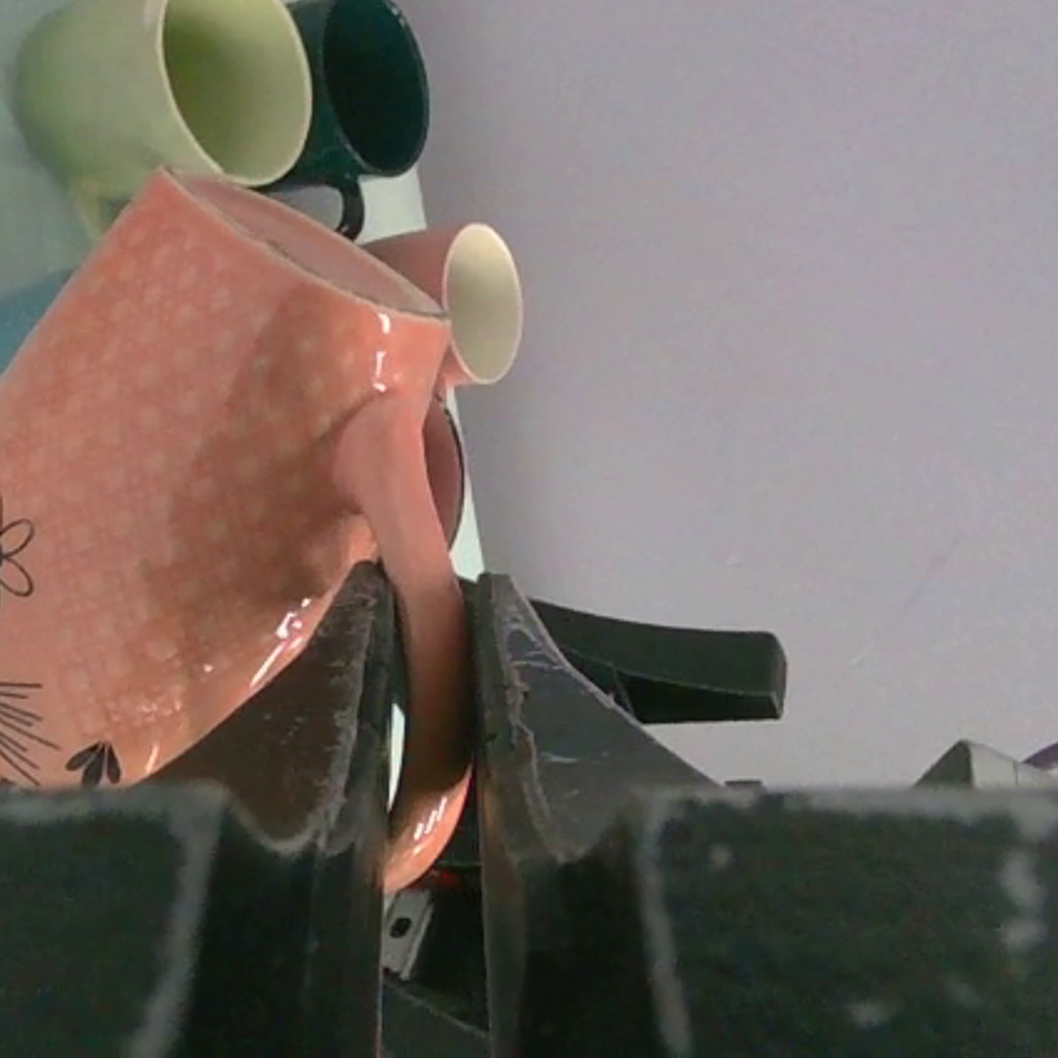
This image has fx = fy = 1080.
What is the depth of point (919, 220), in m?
0.605
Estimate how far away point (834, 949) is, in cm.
3.1
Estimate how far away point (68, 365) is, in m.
0.146
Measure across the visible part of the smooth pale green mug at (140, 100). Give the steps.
Real size ≈ 12.0 cm
Opposite edges: (27, 140), (303, 45)
Apparent size = sqrt((303 - 27)^2 + (140 - 45)^2) = 292 px
